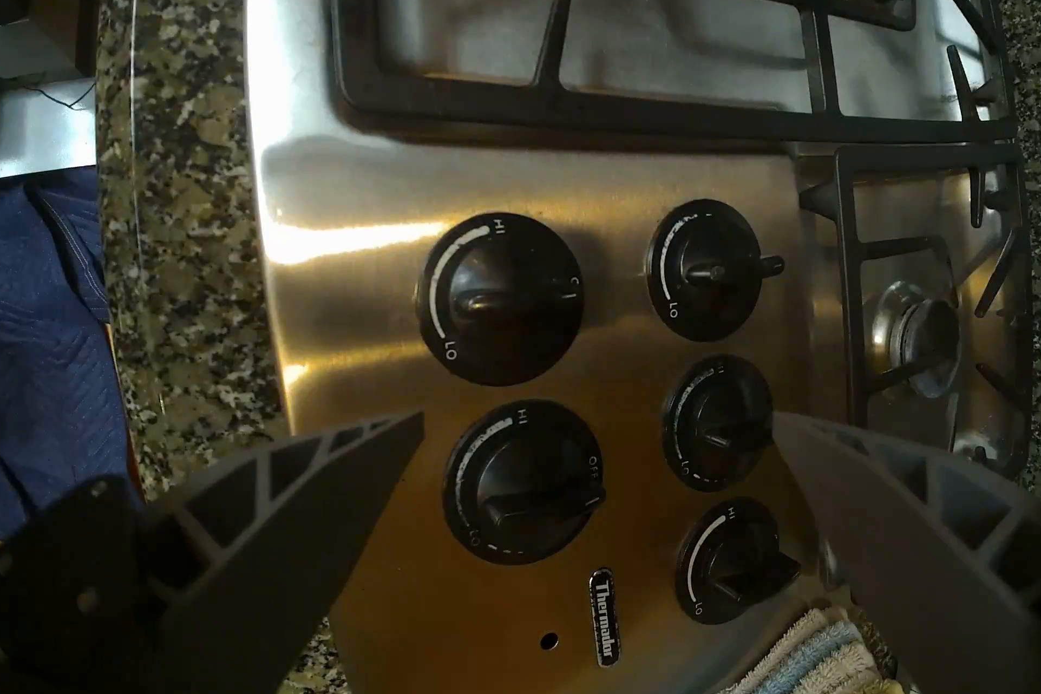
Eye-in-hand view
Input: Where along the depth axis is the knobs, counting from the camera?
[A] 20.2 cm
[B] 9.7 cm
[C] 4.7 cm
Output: [A] 20.2 cm
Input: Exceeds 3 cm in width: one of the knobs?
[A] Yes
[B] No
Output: [A] Yes
